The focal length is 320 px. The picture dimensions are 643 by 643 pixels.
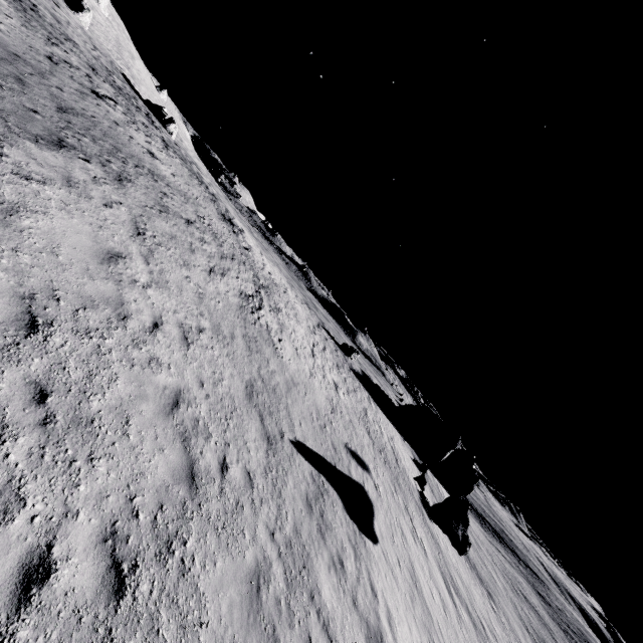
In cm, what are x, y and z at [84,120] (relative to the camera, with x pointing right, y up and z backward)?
(-869, 740, -1180)

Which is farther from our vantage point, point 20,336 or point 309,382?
point 309,382

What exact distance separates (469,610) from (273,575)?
24131 millimetres

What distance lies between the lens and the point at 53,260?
260 inches

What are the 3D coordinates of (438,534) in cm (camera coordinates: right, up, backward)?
(1009, -1840, -2770)

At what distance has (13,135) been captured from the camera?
771 cm

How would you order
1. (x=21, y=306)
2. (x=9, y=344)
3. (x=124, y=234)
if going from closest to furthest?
(x=9, y=344) < (x=21, y=306) < (x=124, y=234)

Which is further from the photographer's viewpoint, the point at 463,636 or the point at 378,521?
the point at 463,636

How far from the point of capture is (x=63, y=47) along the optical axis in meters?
15.1

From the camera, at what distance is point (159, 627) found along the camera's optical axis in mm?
4441

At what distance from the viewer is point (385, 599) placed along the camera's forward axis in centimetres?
1125

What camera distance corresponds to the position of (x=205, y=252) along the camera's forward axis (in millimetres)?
14828

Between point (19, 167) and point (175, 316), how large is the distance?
4.76 meters

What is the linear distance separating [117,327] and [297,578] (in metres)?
7.22

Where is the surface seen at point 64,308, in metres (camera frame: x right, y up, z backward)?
(-4.89, 0.24, -6.12)

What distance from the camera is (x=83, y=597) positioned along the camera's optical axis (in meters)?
3.92

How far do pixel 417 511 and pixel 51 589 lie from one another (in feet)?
86.0

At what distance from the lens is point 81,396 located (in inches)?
213

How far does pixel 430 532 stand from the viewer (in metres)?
24.9

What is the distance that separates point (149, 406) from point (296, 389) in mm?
9607

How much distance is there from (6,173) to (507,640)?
147 ft

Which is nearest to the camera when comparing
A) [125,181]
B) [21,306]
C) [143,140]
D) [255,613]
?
[21,306]

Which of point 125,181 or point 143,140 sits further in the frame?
point 143,140
